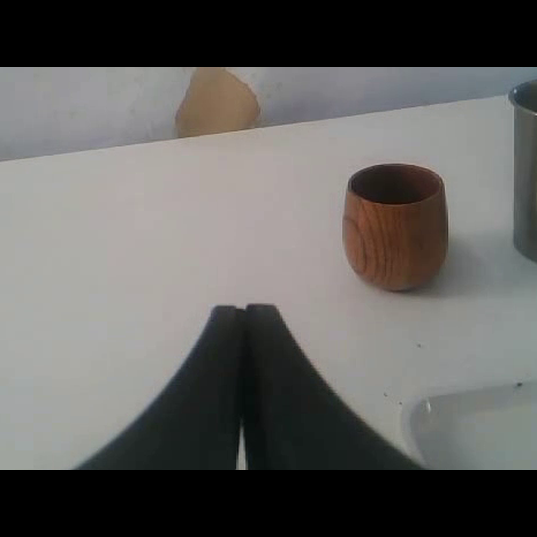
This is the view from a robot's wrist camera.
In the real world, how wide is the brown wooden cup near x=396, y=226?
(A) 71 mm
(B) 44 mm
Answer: (A)
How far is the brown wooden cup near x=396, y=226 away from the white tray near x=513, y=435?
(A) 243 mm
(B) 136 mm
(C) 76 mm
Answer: (B)
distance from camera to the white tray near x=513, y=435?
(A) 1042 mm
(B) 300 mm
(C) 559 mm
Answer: (B)
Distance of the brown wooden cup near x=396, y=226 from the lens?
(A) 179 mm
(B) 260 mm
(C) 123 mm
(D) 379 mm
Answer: (D)
